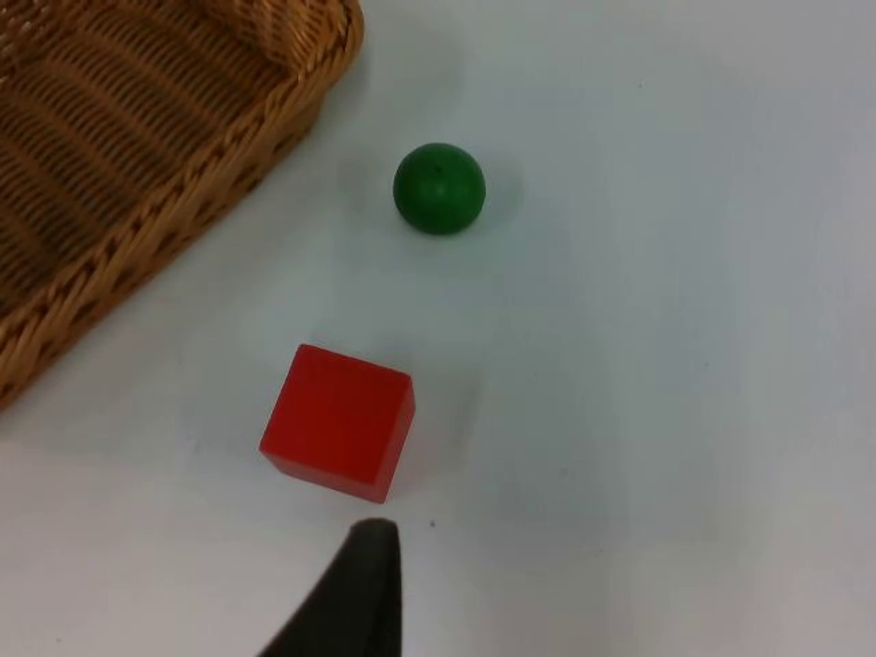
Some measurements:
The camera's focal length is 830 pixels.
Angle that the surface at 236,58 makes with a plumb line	88°
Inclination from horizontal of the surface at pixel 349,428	1°
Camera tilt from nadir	22°
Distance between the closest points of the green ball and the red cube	3.3 inches
